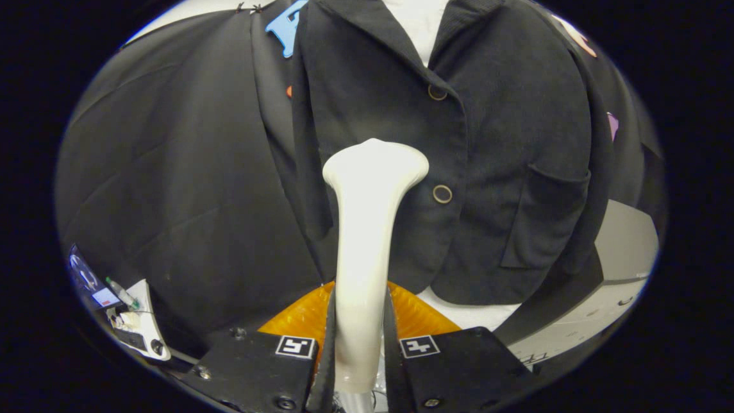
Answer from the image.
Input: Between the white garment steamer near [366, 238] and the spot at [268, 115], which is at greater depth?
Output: The spot at [268, 115]
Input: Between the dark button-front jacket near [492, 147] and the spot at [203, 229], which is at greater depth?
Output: The spot at [203, 229]
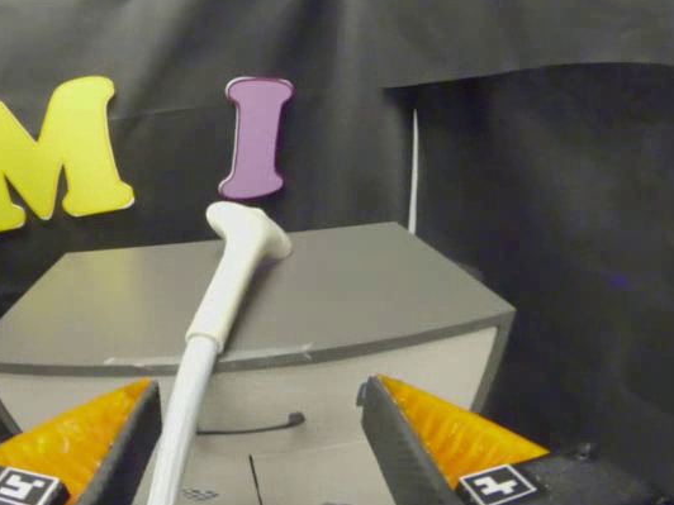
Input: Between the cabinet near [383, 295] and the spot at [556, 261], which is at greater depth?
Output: The spot at [556, 261]
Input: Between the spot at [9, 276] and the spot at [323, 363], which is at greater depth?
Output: The spot at [9, 276]
